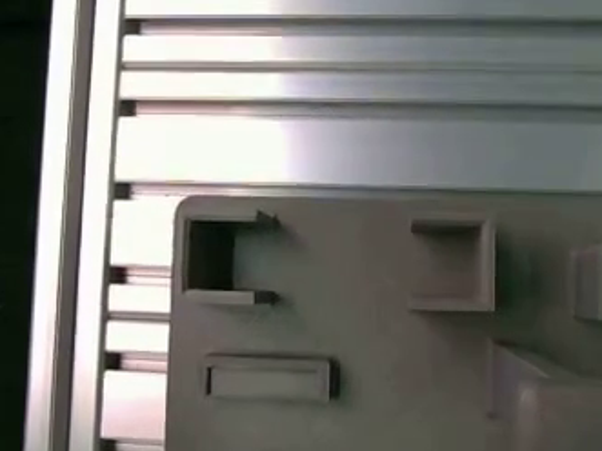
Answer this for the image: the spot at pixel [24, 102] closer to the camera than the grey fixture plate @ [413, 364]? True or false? False.
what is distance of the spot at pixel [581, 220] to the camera The spot at pixel [581, 220] sits about 30.6 cm away.
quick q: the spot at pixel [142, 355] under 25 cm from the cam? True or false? False.
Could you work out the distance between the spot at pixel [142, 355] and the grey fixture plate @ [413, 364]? 12.4 cm or so.
